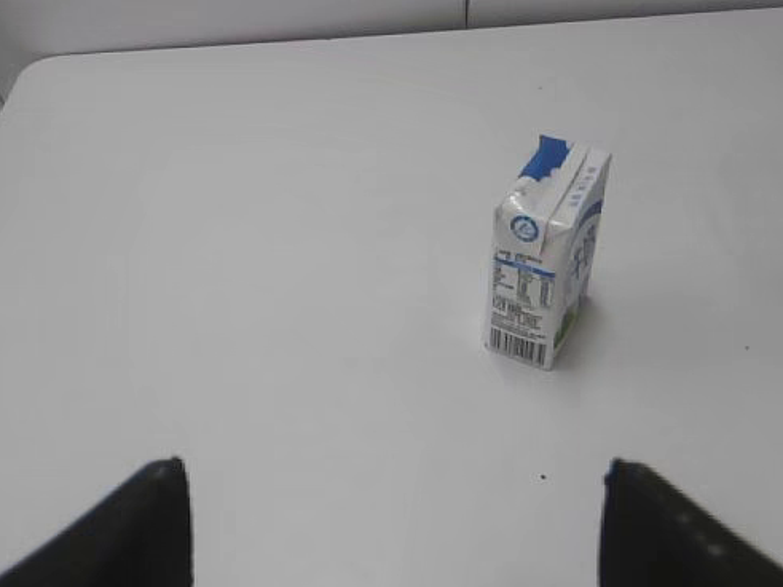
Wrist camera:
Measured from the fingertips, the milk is 0.248m away.
